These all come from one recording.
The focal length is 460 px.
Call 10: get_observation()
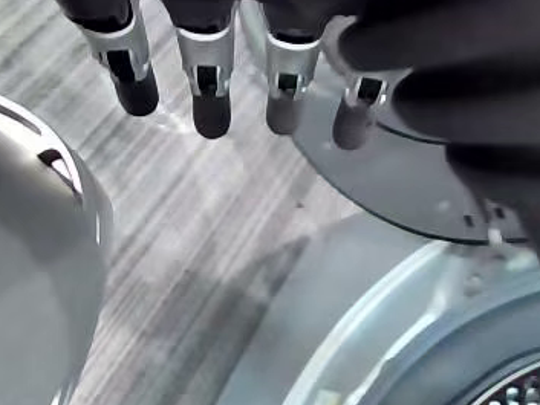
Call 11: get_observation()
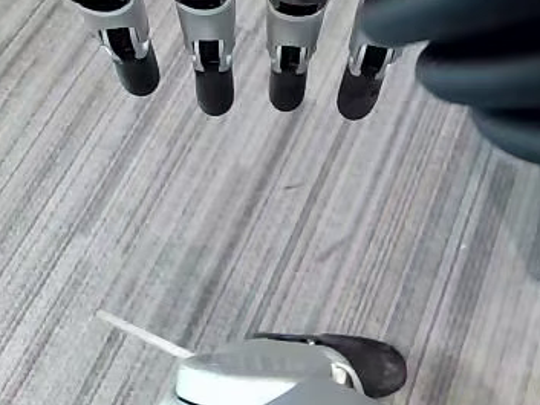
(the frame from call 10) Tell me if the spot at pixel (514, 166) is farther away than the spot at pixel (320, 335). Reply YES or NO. NO
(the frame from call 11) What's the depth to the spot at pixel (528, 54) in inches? ~3.2in
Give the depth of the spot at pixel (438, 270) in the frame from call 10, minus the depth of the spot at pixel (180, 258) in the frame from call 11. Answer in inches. -8.7in
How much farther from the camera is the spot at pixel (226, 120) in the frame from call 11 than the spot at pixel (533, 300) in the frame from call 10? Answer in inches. 13.6in
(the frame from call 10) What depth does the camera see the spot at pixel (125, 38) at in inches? ~6.0in
